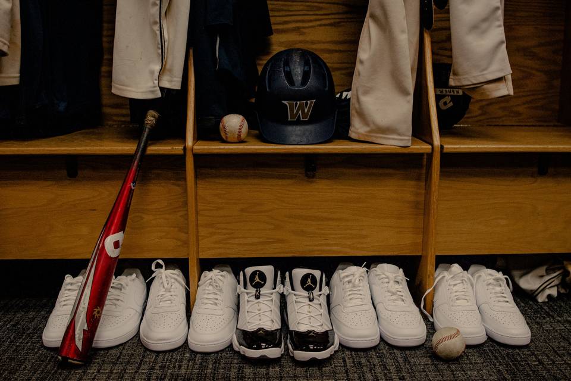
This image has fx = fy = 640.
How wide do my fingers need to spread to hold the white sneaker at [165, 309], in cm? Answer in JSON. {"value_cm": 9.5}
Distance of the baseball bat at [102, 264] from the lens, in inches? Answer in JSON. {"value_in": 55.4}
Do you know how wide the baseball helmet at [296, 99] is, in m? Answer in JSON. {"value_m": 0.193}
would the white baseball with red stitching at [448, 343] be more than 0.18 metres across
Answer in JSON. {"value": false}
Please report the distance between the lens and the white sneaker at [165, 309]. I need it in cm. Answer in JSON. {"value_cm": 149.0}
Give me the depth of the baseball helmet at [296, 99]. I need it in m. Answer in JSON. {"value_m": 1.537}
